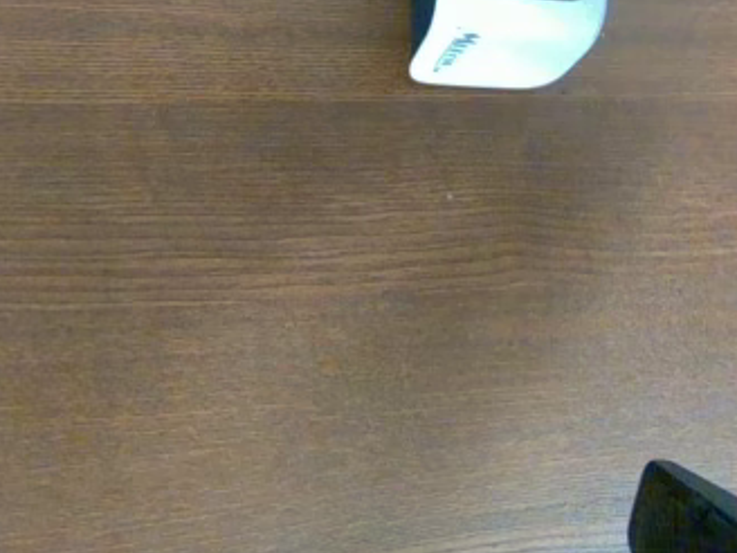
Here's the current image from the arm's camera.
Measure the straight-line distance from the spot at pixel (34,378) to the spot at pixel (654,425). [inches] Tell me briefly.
Looks like 13.0 inches.
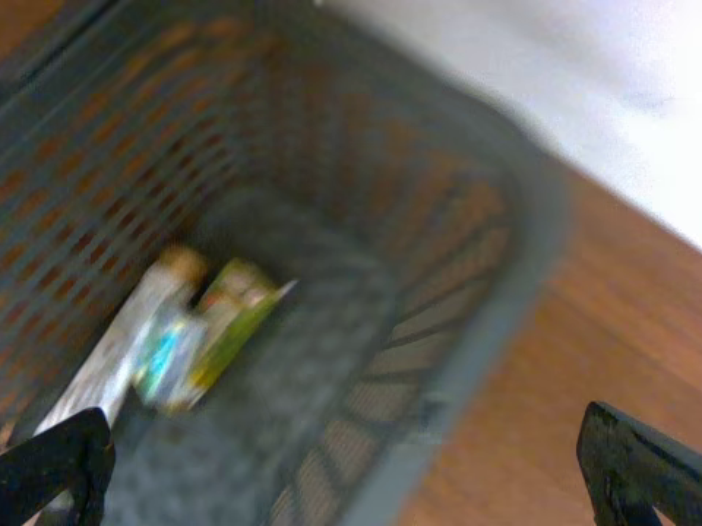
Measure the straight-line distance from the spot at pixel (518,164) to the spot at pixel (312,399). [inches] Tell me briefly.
Looks like 11.8 inches.
